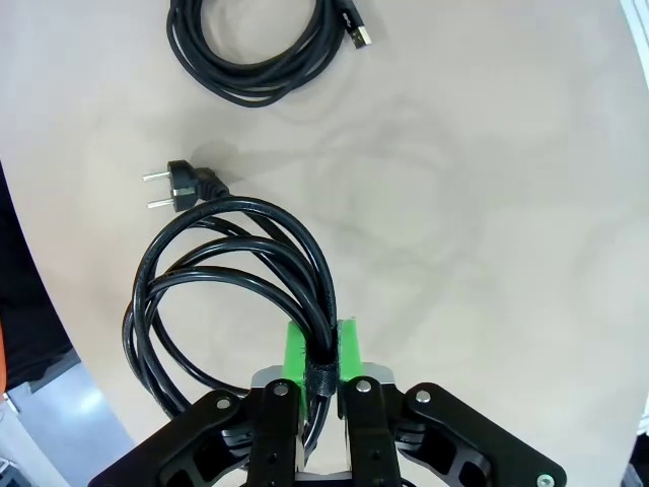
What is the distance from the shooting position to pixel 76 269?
0.303m

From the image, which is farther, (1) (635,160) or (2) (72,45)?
(2) (72,45)

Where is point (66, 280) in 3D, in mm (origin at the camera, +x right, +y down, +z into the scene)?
(-261, 31, 310)

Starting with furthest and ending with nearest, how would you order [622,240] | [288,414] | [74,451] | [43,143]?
[74,451] → [43,143] → [622,240] → [288,414]

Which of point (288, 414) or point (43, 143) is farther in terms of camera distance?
point (43, 143)

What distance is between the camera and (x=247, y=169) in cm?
25.2

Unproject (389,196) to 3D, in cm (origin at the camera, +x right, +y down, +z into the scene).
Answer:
(4.5, -3.6, 24.4)

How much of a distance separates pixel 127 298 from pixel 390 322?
23.3cm

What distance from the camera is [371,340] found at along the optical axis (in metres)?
0.279

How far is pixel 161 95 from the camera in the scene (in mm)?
243

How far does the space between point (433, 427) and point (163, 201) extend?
0.817 ft

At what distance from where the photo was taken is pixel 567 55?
0.193 metres

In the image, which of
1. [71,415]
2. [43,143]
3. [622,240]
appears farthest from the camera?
[71,415]

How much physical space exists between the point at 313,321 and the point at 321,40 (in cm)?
17.4

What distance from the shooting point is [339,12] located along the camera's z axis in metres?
0.200

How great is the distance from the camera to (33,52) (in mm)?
241

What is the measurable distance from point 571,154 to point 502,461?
229 millimetres

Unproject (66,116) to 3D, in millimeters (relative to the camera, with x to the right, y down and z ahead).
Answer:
(-230, -120, 257)

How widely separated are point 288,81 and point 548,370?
12.18 inches

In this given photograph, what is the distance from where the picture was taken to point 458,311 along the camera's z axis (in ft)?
0.859

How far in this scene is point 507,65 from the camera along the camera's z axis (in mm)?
205

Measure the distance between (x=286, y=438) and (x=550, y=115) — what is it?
0.826ft

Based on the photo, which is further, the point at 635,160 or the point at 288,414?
the point at 635,160
